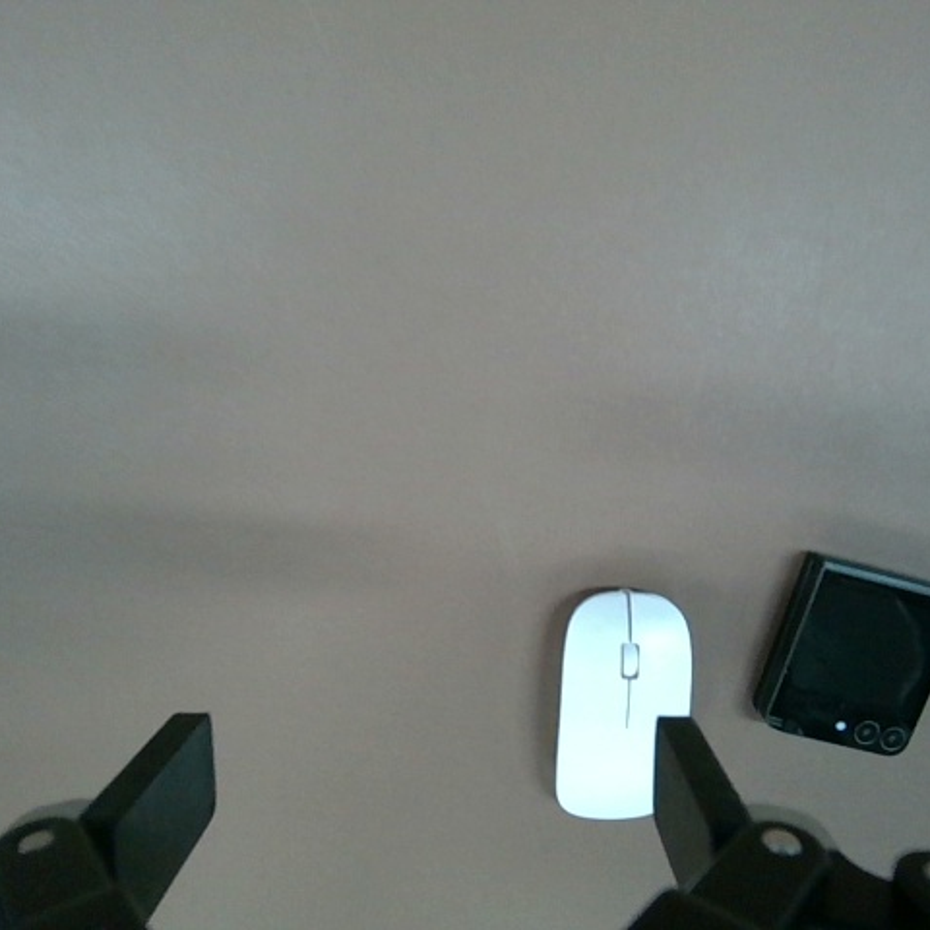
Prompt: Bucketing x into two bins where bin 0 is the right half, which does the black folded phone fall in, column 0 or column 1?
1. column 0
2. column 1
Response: 1

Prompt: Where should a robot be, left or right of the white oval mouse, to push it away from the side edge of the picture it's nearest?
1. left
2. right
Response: 2

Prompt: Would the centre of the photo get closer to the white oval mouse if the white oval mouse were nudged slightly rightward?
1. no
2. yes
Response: 1

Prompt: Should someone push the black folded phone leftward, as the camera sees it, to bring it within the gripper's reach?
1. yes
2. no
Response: 1

